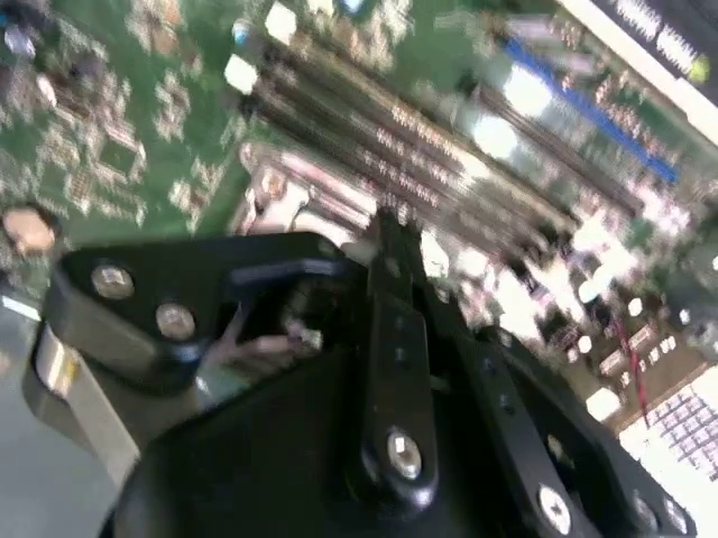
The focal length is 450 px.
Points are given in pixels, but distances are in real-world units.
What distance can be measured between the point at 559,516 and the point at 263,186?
15.1 cm

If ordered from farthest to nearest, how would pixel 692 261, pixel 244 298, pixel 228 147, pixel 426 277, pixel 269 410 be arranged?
1. pixel 692 261
2. pixel 228 147
3. pixel 426 277
4. pixel 244 298
5. pixel 269 410

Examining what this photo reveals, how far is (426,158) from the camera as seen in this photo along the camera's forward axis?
6.99 inches

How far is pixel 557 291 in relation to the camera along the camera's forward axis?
21.4 cm

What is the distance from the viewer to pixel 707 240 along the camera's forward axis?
198 mm

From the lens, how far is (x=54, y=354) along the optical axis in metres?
0.074

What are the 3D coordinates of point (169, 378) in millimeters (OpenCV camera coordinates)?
(-30, 18, 70)

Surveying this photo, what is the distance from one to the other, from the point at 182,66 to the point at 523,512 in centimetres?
17.1

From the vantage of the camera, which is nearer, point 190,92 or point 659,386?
point 190,92

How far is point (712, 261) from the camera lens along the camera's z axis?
0.629ft

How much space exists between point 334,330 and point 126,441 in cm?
5.4

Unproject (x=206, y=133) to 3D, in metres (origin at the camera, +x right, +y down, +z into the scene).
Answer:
(-0.059, -0.052, 0.174)

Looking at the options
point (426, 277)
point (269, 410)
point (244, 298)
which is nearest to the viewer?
point (269, 410)

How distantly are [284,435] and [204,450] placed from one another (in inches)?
0.47

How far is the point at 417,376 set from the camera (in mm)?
80

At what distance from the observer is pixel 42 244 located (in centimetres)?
19.3

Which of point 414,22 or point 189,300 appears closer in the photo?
point 189,300

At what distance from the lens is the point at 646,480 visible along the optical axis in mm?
84

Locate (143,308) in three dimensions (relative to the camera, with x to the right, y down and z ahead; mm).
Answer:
(-34, 7, 71)

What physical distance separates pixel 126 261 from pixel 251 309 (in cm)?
3.1

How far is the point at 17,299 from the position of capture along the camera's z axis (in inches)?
8.19

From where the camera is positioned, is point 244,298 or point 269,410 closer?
point 269,410

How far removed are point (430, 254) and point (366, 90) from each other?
0.076 metres
